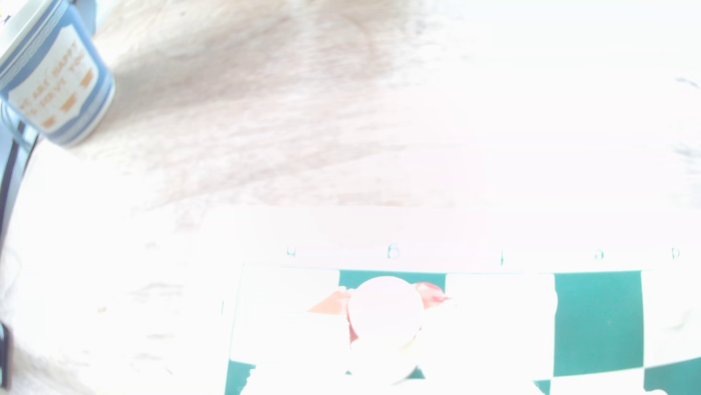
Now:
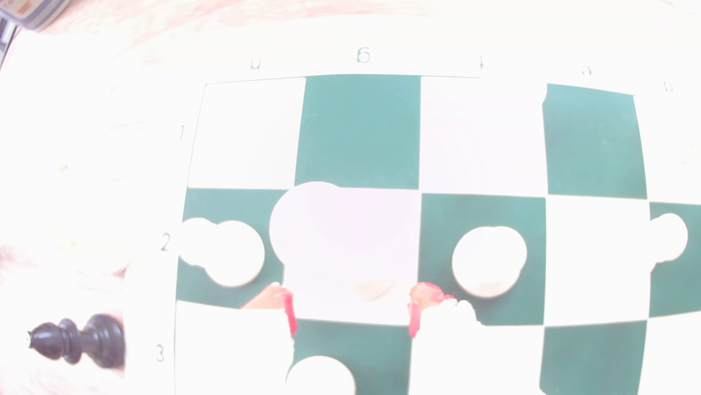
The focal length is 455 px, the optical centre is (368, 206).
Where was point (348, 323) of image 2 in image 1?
out of view
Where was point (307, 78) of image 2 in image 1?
[340, 270]
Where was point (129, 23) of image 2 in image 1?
[162, 175]
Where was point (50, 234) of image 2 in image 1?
[91, 367]
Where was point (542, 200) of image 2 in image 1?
[546, 382]
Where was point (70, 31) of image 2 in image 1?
[100, 162]
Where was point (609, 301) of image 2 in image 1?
out of view
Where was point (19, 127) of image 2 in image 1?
[51, 249]
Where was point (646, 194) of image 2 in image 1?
[643, 362]
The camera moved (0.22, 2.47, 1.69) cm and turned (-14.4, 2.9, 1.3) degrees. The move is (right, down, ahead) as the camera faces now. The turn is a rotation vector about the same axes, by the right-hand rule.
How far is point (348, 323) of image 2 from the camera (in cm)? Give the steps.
Same point in image 1: out of view, so can't triangulate
Depth ~ 12.3 cm
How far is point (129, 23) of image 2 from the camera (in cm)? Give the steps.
Same point in image 1: (162, 175)
Lens distortion: too large to triangulate
Depth ~ 16.1 cm
